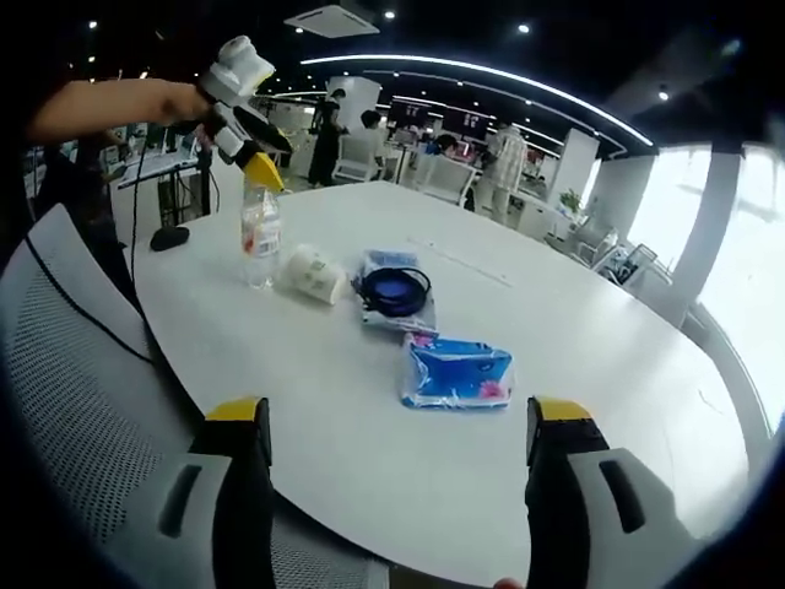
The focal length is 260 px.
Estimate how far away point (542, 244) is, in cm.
99.7
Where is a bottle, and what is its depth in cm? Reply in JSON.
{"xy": [260, 221], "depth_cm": 30.1}
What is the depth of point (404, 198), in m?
1.026
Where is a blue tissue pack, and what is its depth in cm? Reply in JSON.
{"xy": [448, 373], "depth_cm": 27.0}
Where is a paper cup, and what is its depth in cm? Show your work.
Location: (309, 270)
Opposite edges: (304, 292), (327, 258)
Span in the image = √((327 − 304)² + (292 − 258)²) = 41 px
True span ≈ 5.7 cm
Distance from the camera = focal length × true span / span in the image = 260 × 5.7 / 41 = 36.1 cm
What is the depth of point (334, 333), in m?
0.323
